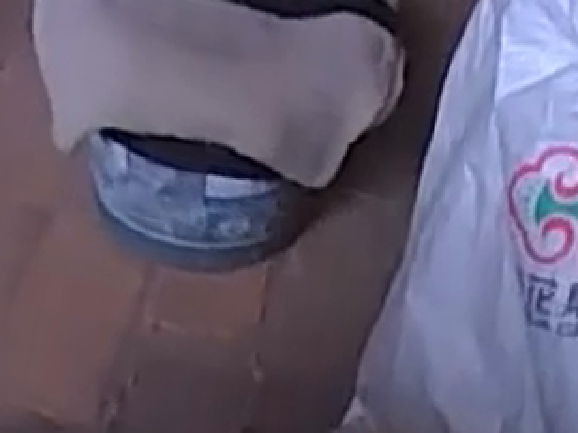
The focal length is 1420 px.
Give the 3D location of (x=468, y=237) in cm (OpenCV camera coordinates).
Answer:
(13.0, 1.5, 102.9)

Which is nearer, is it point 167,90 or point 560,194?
point 560,194

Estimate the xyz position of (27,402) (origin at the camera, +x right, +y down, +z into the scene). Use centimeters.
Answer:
(-22.8, 16.1, 123.8)

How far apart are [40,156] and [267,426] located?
0.40 meters

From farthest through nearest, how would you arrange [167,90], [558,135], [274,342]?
[274,342], [167,90], [558,135]

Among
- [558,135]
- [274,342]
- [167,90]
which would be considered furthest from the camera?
[274,342]

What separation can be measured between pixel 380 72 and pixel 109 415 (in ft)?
1.24

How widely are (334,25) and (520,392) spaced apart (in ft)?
1.20

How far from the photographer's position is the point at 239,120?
46.16 inches

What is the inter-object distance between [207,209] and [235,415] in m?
0.18

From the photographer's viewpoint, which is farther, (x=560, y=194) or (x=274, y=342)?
(x=274, y=342)

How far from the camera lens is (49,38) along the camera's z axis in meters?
1.19

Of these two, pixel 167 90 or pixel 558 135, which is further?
pixel 167 90

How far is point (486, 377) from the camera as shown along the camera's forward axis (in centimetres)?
105.9

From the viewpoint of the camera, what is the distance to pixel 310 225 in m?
1.42

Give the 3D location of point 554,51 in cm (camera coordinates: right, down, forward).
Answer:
(16.7, -10.4, 88.9)

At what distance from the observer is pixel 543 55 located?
2.940ft

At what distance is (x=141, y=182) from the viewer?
4.144 ft

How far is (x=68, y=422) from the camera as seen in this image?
48.58 inches

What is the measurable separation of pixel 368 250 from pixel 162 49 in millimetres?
318

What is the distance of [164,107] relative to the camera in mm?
1161

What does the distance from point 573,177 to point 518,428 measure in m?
0.23

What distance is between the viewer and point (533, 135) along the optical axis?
0.91m
